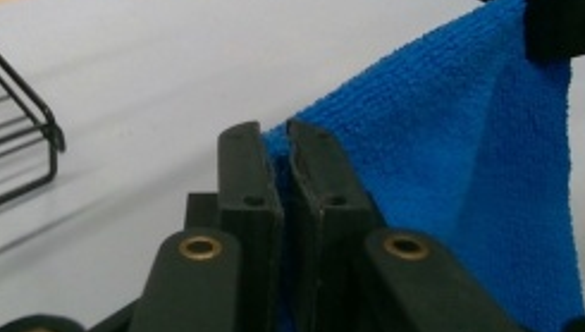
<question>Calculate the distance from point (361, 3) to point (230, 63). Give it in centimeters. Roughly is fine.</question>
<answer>about 19 centimeters</answer>
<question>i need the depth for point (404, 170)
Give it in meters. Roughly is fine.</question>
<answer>about 0.13 meters</answer>
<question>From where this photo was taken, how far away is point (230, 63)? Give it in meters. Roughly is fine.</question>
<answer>about 0.38 meters</answer>
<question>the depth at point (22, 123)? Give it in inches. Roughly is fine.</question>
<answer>about 11 inches</answer>
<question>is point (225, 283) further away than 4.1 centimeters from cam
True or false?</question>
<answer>true</answer>
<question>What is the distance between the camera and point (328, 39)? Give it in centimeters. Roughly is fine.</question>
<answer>about 44 centimeters</answer>
